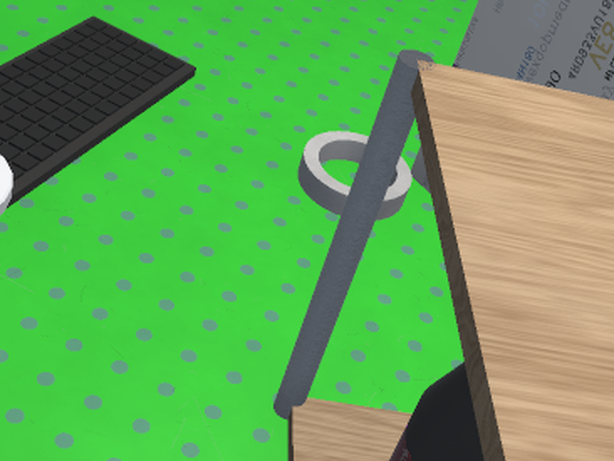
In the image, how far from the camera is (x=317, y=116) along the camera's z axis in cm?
100.4

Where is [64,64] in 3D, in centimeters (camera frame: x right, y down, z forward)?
(-23.2, -15.9, 93.3)

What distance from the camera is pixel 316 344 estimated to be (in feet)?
2.123

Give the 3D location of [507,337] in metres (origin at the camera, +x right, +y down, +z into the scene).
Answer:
(0.075, 0.040, 0.372)

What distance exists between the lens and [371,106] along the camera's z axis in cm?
104.5

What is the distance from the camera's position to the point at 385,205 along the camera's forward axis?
886mm

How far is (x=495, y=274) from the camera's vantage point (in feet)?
1.311

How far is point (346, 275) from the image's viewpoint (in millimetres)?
609

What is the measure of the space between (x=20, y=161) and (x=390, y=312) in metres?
0.328

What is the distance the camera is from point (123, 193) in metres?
0.835

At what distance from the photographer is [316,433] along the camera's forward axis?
67.4 centimetres

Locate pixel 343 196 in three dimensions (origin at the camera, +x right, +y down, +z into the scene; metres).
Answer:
(0.032, -0.030, 0.875)

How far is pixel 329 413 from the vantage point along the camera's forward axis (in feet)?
2.266

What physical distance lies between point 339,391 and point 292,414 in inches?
2.31
